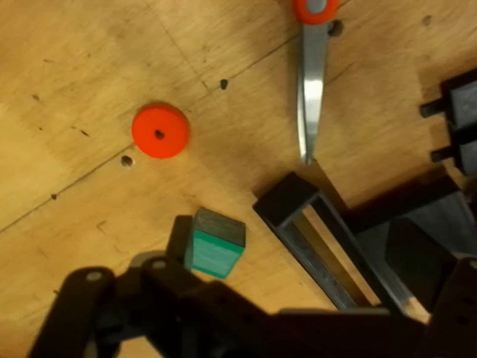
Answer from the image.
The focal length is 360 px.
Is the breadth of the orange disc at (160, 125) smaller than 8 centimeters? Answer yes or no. Yes
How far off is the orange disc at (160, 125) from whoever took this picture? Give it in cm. The camera depth at the orange disc at (160, 125) is 23.3 centimeters.
